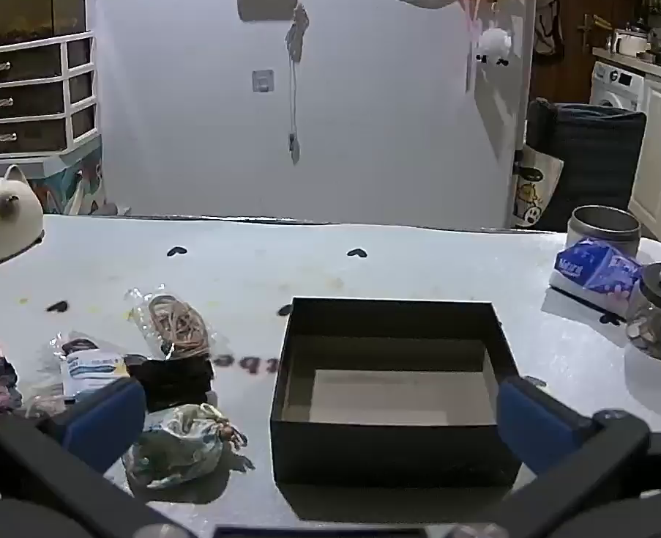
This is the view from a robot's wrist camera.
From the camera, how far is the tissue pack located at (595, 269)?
0.629 m.
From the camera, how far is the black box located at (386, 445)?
0.384 m.
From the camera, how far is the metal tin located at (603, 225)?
0.742 m.
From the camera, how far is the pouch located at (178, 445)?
0.390 m.
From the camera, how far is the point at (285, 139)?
1.406 m.
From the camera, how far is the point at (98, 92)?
1.366 m.
